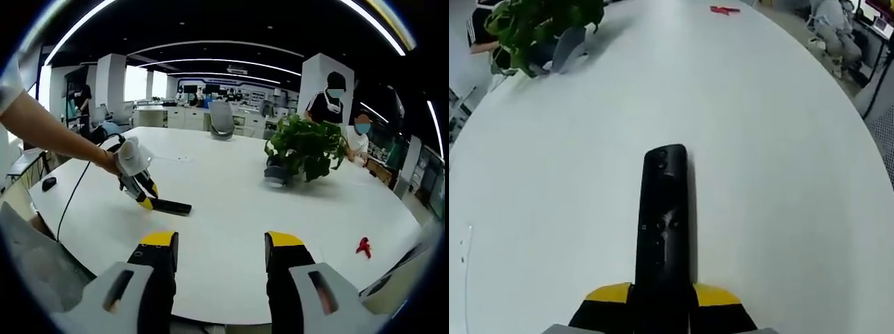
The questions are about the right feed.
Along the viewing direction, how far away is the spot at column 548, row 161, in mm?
200 mm.
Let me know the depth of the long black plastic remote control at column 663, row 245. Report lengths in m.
0.112 m.
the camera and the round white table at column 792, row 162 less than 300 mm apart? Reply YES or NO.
YES.
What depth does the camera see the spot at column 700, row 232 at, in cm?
13.6 cm.
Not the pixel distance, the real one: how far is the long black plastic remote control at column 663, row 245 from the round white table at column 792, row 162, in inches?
5.3 in.
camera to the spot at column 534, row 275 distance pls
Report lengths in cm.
13.0 cm.
